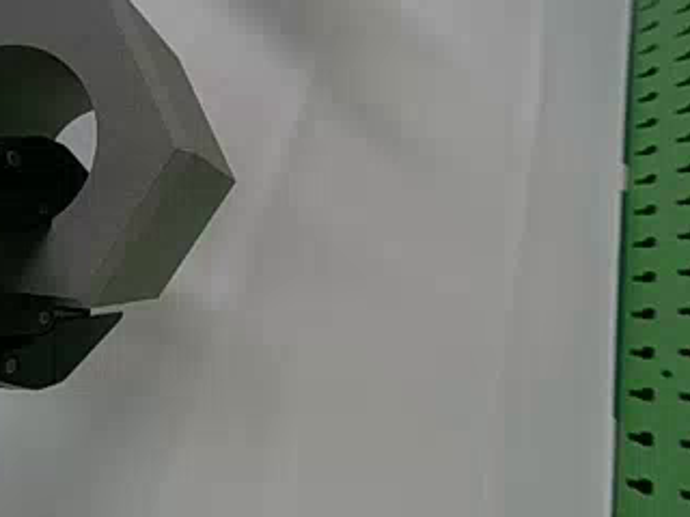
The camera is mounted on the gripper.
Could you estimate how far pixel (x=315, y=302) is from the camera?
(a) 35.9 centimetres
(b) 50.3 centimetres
(a)
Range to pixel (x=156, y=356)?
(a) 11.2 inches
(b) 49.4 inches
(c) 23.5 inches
(a)
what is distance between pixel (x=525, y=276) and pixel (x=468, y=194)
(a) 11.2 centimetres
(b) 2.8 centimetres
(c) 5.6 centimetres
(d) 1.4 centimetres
(a)
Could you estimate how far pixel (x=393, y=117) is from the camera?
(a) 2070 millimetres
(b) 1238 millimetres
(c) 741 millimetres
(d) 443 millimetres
(d)
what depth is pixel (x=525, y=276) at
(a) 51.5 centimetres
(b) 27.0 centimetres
(a)
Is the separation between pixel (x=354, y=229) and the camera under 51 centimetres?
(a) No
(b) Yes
(b)
